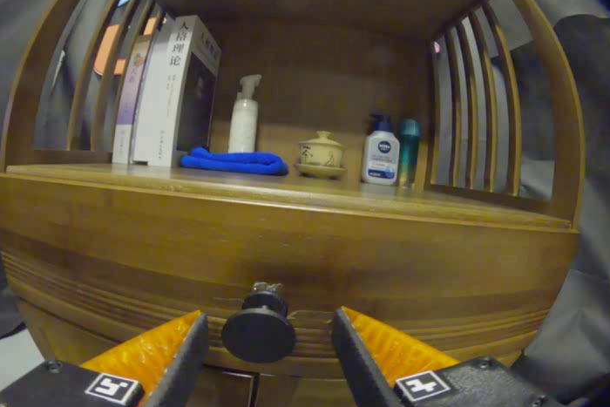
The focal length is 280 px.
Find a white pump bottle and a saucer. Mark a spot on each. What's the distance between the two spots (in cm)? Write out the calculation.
White pump bottle: pixel (244, 116), depth ≈ 44.5 cm
Saucer: pixel (320, 172), depth ≈ 42.2 cm
Gap in the image plane ≈ 16.3 cm
Depth gap = 44.5 - 42.2 = 2.3 cm
Distance = √(gap in the image plane² + depth gap²) = √(16.3² + 2.3²) = 16.5 cm
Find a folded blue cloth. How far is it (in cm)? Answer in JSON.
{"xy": [234, 162], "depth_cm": 36.3}
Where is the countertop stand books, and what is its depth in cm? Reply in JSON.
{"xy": [168, 91], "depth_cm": 33.4}
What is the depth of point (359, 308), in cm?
15.7
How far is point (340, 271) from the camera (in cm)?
15.5
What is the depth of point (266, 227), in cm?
15.6
